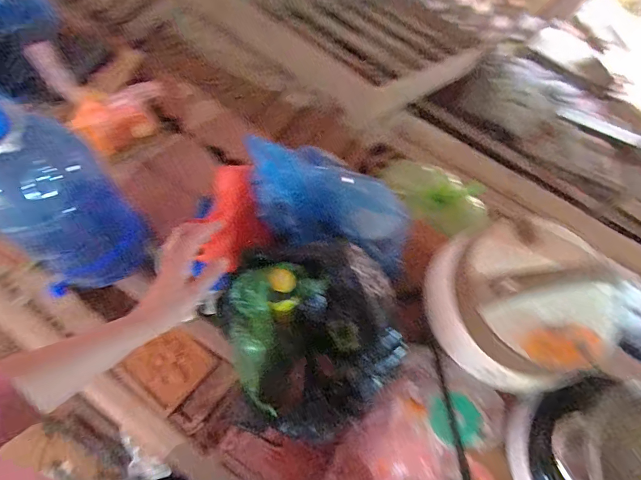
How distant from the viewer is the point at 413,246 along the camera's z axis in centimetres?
71.7

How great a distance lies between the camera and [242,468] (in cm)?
66.3

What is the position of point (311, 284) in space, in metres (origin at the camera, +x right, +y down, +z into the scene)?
(-0.013, 0.065, 0.595)

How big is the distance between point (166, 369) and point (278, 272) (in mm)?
370

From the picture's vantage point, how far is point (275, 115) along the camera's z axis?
1.29 m

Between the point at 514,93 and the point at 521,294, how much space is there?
5.277ft

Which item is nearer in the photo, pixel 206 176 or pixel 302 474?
pixel 302 474

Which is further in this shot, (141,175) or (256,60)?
(256,60)

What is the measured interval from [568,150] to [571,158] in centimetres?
3.7

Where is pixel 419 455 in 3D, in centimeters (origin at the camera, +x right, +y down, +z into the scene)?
(14.5, 31.8, 59.6)

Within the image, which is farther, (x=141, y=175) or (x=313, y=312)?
(x=141, y=175)

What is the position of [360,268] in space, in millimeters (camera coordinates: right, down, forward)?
(57, 41, 578)

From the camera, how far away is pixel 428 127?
1297 millimetres

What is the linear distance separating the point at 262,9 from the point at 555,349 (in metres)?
1.08

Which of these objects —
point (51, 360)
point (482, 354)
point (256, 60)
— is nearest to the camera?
point (51, 360)

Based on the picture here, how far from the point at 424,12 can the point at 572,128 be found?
0.89m

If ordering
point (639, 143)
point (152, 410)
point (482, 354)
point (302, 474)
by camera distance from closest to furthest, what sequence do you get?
point (482, 354) < point (302, 474) < point (152, 410) < point (639, 143)

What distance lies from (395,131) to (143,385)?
1.00 m

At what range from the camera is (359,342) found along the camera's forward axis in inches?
24.08

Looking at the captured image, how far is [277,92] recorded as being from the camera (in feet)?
4.14

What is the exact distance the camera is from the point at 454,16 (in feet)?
6.40

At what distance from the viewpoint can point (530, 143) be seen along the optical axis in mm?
1782

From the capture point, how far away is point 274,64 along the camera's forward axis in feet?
4.04
